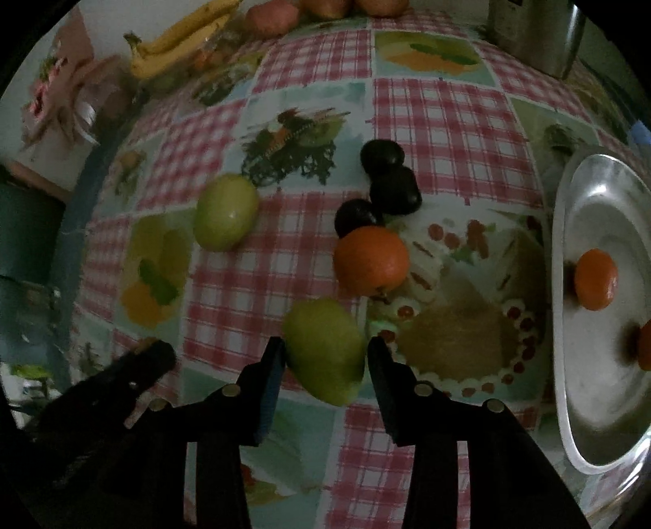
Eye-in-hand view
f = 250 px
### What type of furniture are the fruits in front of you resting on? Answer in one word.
Table

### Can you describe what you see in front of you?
I see a table covered with a red-and-white checked cloth that has printed pictures of food on it. Two green oval fruits, an orange fruit and some dark round ones lie in the middle, with a metal tray holding small orange fruits on the right. Bananas and some reddish, round produce are at the far end.

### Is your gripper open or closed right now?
My gripper is open.

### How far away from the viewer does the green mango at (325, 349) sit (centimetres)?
9.6 cm.

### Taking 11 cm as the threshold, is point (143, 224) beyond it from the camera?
Yes.

